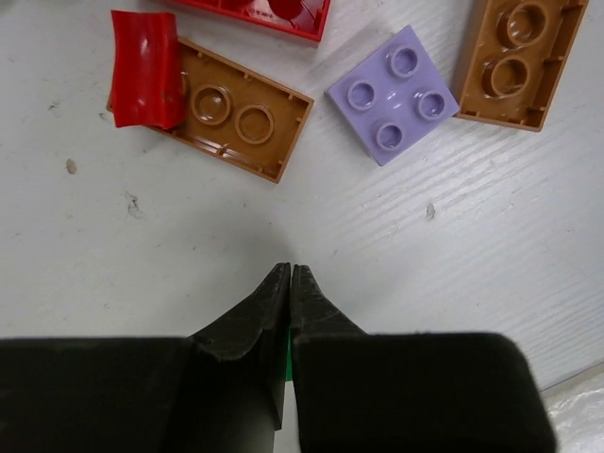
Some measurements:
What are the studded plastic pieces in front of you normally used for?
Building toy models
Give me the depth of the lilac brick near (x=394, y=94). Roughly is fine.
117 mm
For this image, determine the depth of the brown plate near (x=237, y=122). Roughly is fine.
125 mm
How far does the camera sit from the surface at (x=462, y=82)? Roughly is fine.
124 mm
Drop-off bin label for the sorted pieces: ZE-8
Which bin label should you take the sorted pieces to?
ZE-8
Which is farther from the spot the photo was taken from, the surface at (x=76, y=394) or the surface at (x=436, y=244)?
The surface at (x=436, y=244)
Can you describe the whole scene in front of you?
Several plastic toy building pieces in red, brown and purple lie on a scuffed, pale surface, mostly towards the top of the view. My black gripper fingers are at the bottom, with a bit of green showing between them.
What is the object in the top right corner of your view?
A brown toy building brick
